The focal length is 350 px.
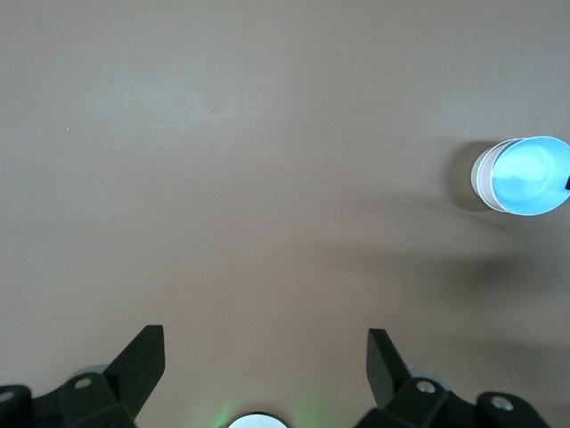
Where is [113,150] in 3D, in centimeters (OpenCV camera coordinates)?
(-30.9, -12.0, 60.8)

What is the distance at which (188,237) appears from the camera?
0.632 m

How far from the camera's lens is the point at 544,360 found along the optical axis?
2.115 feet

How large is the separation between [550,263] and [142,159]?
0.754 m

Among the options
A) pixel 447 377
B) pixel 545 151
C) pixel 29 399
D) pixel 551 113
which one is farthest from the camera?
pixel 447 377

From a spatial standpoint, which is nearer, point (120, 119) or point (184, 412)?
point (120, 119)

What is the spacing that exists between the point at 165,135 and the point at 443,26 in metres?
0.497

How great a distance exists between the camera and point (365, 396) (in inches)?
26.55

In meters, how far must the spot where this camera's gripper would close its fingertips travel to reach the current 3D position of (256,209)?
0.462

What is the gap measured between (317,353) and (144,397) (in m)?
0.576

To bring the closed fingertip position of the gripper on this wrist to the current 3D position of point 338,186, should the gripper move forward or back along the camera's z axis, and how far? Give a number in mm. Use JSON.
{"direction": "forward", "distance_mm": 441}

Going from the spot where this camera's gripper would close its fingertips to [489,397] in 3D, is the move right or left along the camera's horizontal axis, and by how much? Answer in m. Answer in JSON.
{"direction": "right", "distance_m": 0.072}

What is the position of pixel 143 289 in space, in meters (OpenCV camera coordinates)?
(-0.274, 0.136, 0.653)

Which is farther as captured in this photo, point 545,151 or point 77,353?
point 77,353

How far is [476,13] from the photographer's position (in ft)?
1.797

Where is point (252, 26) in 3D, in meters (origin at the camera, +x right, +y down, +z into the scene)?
(-0.058, -0.314, 0.563)

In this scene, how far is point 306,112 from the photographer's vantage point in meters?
0.585

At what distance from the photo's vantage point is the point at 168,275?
0.647 m

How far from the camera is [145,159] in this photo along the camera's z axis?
23.99 inches

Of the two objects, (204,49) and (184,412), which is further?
(184,412)

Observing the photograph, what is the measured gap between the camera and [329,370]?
667mm

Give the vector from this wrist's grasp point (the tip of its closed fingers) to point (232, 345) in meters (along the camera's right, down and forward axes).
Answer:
(-0.098, 0.185, 0.503)

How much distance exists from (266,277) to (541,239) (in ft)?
1.631

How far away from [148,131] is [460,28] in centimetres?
54.7

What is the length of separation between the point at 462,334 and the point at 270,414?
0.406 metres

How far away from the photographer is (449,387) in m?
0.664

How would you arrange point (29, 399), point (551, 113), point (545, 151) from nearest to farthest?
point (29, 399) < point (545, 151) < point (551, 113)
